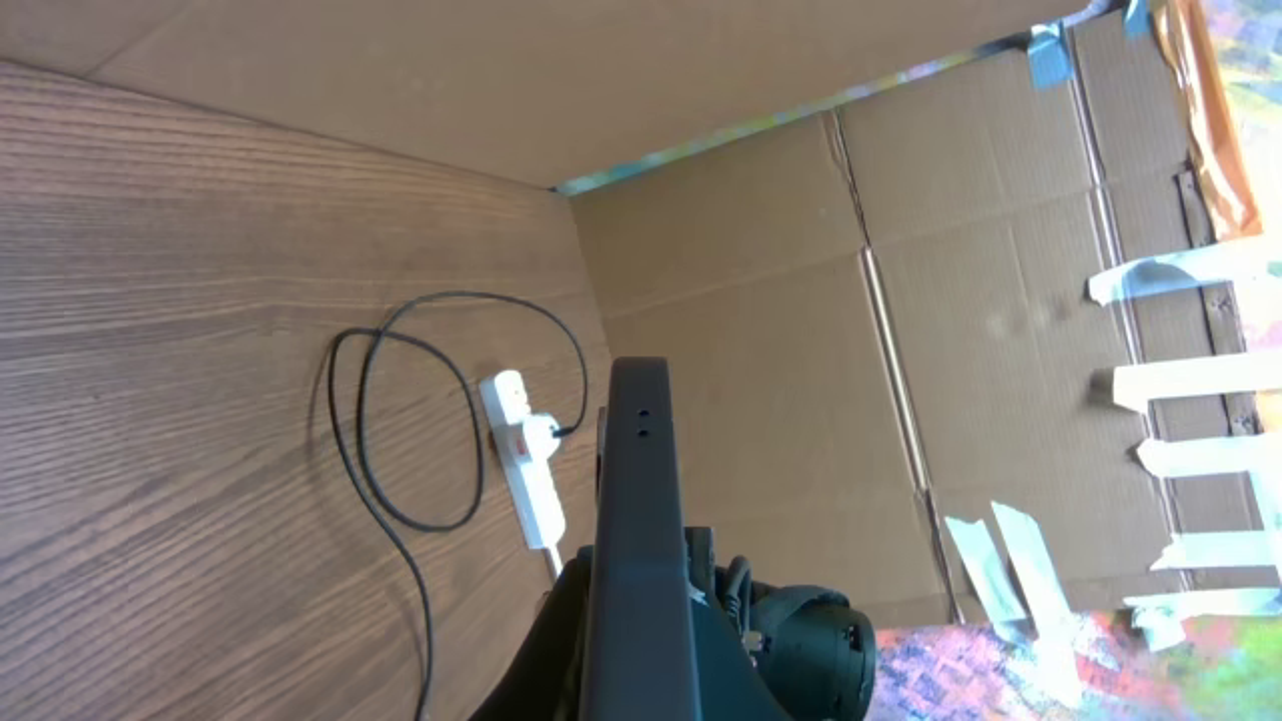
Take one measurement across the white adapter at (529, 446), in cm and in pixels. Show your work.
True size ≈ 20.6 cm
Edges: (506, 370), (558, 536)
Apparent size = √((558 − 506)² + (536 − 370)²) = 174 px
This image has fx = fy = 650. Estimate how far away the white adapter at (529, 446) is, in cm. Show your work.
Distance from the camera = focal length × true size / apparent size = 650 × 20.6 / 174 = 77.0 cm
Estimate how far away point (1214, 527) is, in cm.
89.2
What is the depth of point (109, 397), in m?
0.38
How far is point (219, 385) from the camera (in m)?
0.45
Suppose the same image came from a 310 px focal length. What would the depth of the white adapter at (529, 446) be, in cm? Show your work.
Distance from the camera = focal length × true size / apparent size = 310 × 20.6 / 174 = 36.7 cm
